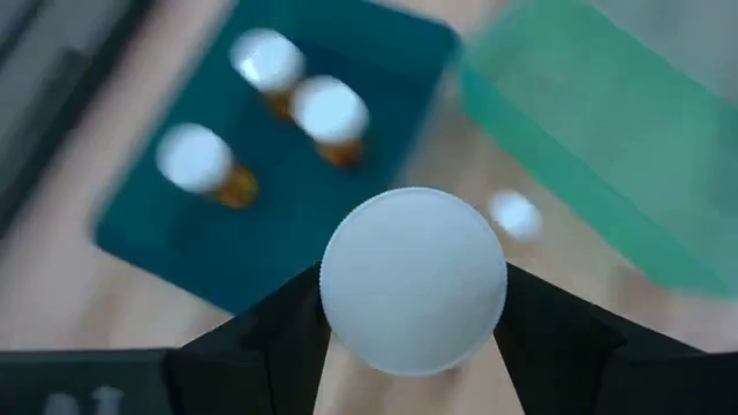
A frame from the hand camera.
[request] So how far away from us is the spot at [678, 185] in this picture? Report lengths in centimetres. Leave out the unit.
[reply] 30.6
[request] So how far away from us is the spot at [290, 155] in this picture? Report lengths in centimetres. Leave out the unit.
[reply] 34.6
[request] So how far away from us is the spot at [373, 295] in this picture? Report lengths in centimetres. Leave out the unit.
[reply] 8.7
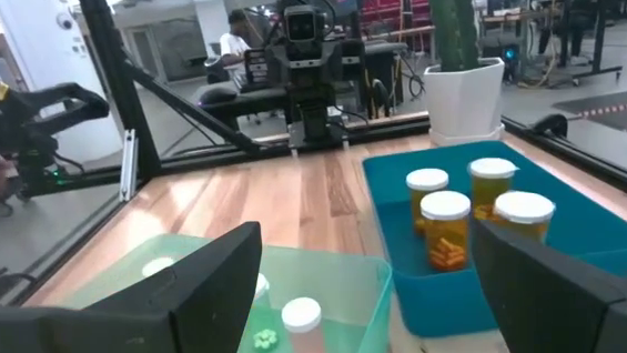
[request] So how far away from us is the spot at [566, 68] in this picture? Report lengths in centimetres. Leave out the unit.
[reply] 479.2
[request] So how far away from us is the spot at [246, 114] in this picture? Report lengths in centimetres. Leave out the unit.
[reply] 129.2
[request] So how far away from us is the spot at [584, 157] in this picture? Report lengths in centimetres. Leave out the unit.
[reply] 50.4
